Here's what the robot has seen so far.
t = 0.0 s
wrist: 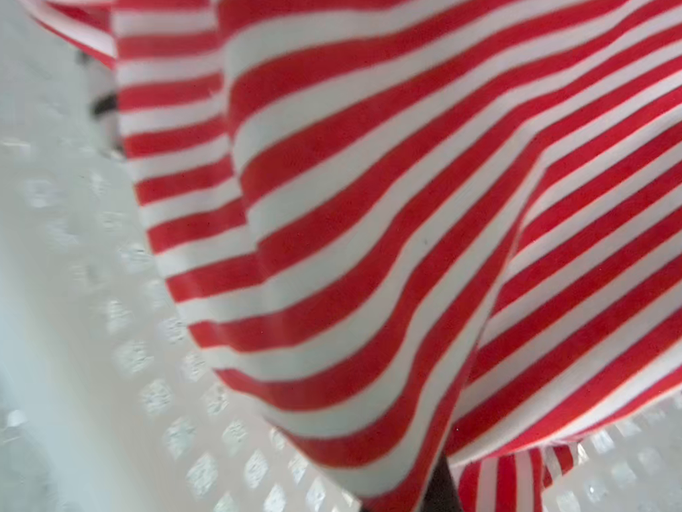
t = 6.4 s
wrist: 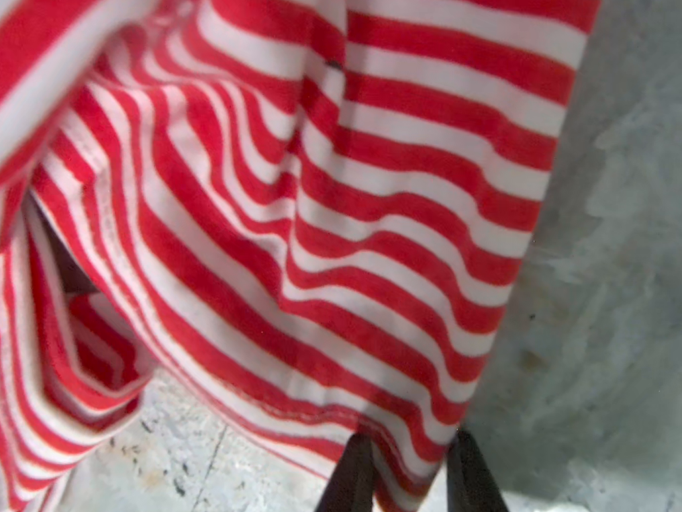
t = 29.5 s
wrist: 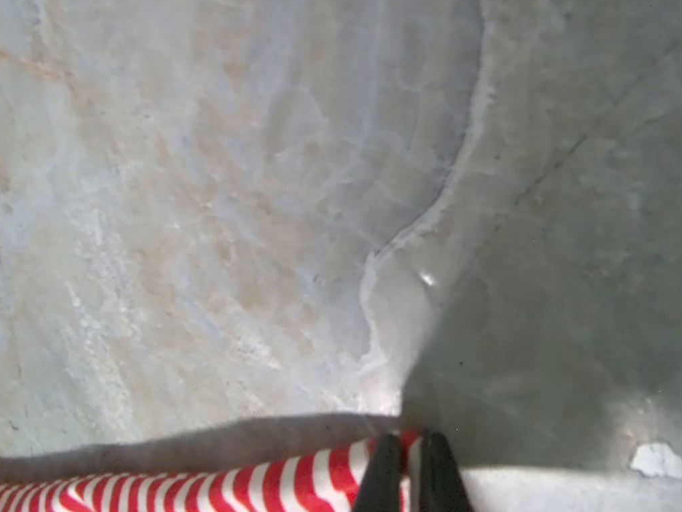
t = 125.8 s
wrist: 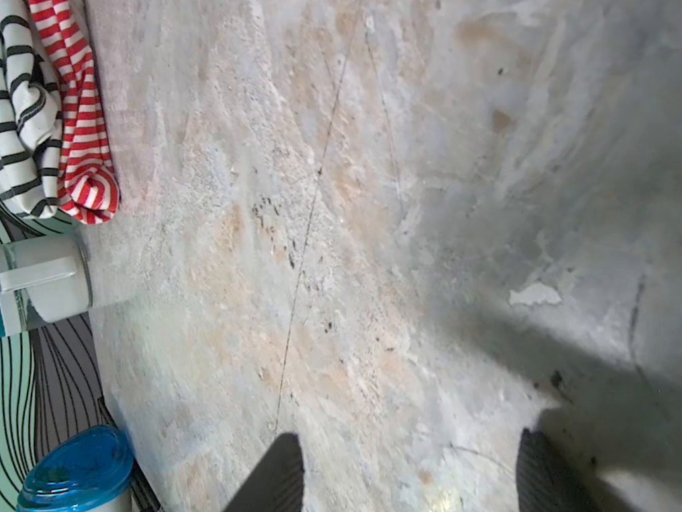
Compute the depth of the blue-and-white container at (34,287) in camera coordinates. 0.494 m
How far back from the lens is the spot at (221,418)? 0.267 m
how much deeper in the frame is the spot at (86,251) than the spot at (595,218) 0.437 m
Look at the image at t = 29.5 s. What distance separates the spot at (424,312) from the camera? 0.088 m
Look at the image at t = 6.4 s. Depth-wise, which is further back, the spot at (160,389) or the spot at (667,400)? the spot at (160,389)
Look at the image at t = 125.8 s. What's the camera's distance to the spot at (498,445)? 0.104 m
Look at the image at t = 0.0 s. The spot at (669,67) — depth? 0.089 m
